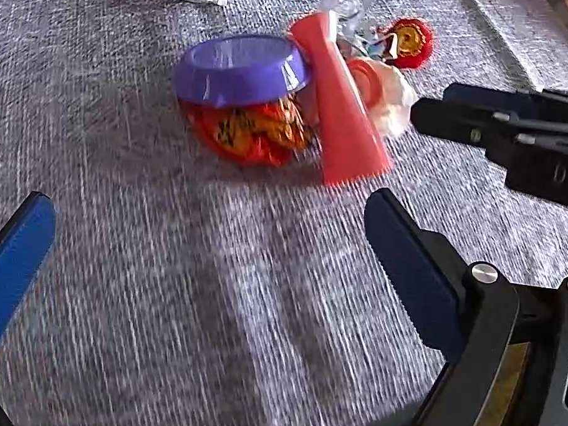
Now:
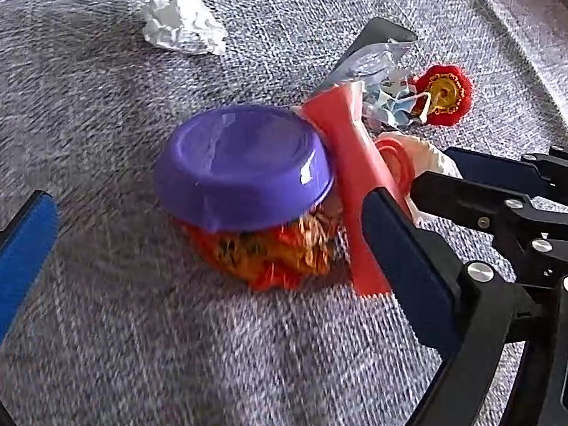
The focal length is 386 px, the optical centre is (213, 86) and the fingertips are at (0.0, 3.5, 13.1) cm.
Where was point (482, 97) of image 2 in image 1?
[449, 54]
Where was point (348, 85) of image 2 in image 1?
[325, 12]
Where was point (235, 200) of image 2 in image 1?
[231, 82]
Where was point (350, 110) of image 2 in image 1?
[325, 29]
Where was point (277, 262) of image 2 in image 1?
[263, 135]
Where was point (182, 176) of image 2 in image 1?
[193, 70]
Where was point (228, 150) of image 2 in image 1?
[227, 54]
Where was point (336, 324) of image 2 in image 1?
[316, 211]
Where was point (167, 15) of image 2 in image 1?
out of view
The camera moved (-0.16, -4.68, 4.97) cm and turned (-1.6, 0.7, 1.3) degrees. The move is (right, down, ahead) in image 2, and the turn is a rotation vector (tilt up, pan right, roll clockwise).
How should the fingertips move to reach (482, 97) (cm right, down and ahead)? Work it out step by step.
In image 1: (449, 54)
Lens distortion: too large to triangulate
Depth ≈ 22.6 cm
Right of the camera ≈ 19.2 cm
Down from the camera ≈ 0.8 cm
From the fingertips = (right, down, depth) - fingertips = (19.2, 0.8, 22.6) - (0.0, 3.5, 13.1) = (19.2, -2.7, 9.5) cm
Between the fingers? no
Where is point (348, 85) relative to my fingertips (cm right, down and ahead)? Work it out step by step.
In image 1: (325, 12)
Lens distortion: small
With the camera's turn undone = (325, 12) rotated by (1.6, -0.7, -1.3) degrees = (319, -1)
Shift in y = -1 - 85 = -86 px
Pixels from centre = -1 - 86 = -87 px
Depth = (focal length × move down - pixels from centre × move ahead) / shift = (386 × (-4.68) - (-87) × 4.97) / (-86) = (-1806.48 - (-432.39)) / (-86) = -1374.09 / (-86) = 16.0 cm
Right of the camera ≈ 5.9 cm
Down from the camera ≈ -0.1 cm
From the fingertips = (right, down, depth) - fingertips = (5.9, -0.1, 16.0) - (0.0, 3.5, 13.1) = (5.9, -3.6, 2.9) cm
Between the fingers? no
